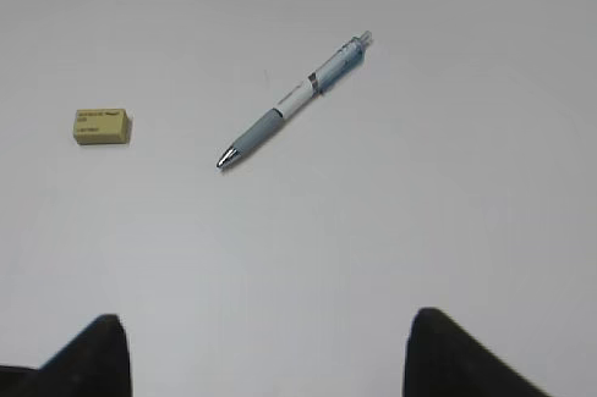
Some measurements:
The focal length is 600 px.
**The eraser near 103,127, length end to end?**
3.6 cm.

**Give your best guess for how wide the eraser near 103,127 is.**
2.3 cm.

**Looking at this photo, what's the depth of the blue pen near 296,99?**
38.9 cm.

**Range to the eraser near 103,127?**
38.5 cm.

